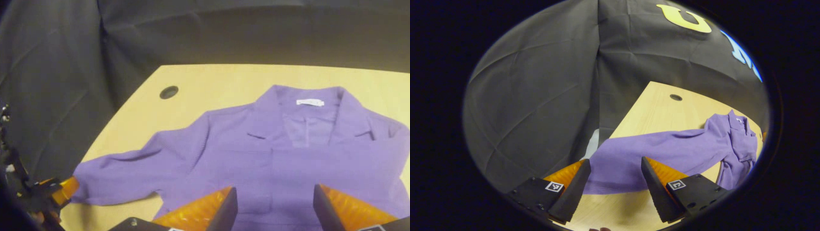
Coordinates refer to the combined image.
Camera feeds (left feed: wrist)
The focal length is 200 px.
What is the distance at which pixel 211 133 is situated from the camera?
1.191 feet

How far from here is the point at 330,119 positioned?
0.291 metres

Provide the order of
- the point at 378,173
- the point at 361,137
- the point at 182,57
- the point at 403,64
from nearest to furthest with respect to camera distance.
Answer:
the point at 378,173
the point at 361,137
the point at 403,64
the point at 182,57

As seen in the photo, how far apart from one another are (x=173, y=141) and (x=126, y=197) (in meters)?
0.152

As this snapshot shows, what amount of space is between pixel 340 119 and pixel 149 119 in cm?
41.0

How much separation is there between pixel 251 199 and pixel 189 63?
52.6 cm

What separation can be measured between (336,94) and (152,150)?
377mm

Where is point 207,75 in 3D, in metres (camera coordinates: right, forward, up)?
(0.004, 0.529, 0.123)

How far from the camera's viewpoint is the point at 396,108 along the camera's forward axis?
248 mm

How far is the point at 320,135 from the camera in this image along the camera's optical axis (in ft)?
0.918

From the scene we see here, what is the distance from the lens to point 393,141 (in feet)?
0.636

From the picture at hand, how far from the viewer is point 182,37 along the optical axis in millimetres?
569

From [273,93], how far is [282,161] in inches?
6.09

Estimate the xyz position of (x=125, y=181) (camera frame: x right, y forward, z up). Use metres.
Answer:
(-0.158, 0.325, -0.136)

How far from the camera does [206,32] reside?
508 millimetres

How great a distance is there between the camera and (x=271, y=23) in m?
0.396

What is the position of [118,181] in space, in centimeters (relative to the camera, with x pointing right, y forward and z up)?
(-17.7, 33.0, -14.0)

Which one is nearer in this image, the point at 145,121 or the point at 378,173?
the point at 378,173

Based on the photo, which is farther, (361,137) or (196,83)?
(196,83)

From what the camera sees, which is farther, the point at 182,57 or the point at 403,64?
the point at 182,57

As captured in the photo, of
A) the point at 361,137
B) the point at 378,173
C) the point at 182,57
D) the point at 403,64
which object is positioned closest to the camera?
the point at 378,173

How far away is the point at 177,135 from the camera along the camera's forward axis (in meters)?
0.369

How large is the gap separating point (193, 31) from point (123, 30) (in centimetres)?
37.7
